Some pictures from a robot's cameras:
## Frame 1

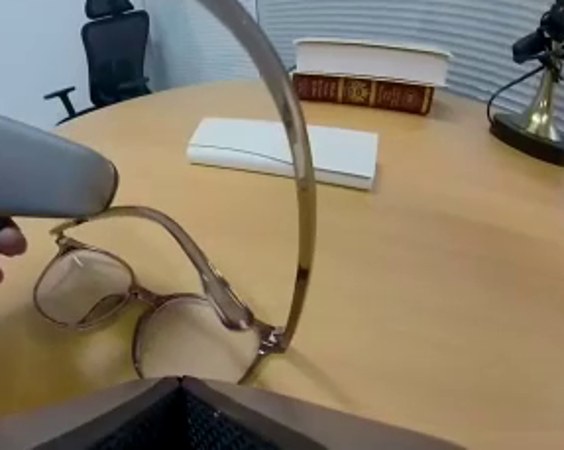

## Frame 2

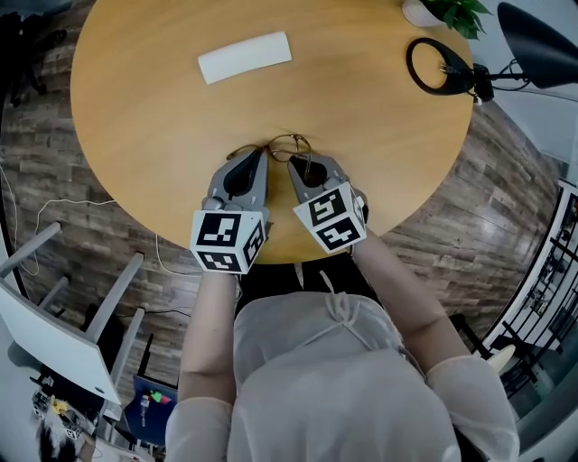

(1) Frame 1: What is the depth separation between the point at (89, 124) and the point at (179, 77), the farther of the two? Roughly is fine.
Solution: Approx. 50 in.
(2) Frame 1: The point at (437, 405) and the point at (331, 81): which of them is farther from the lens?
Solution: The point at (331, 81).
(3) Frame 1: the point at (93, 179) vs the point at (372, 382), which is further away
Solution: The point at (372, 382).
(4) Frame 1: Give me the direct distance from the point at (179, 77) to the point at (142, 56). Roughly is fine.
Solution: Approx. 11 in.
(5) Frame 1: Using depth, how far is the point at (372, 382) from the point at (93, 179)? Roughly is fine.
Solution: Approx. 5 in.
